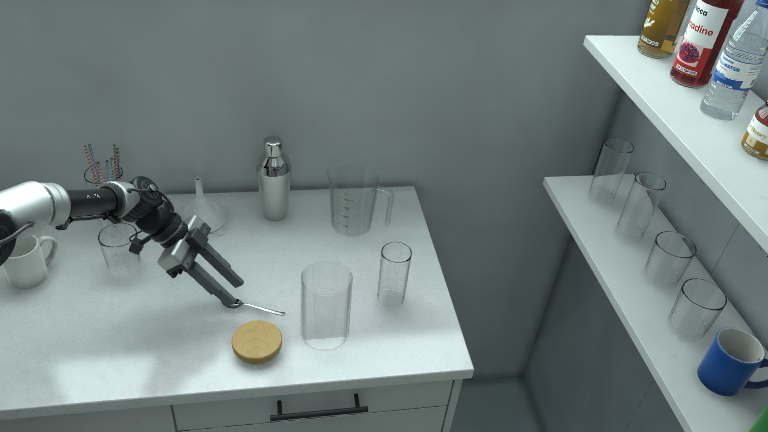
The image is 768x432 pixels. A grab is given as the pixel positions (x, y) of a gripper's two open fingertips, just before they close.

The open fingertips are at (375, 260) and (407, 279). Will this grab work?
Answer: Yes

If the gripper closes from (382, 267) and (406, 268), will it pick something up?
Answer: No

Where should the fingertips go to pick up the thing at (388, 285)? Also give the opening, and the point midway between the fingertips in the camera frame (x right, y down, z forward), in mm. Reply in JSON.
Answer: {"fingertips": [[377, 270], [413, 270]], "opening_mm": 76, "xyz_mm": [23, 113, 1380]}

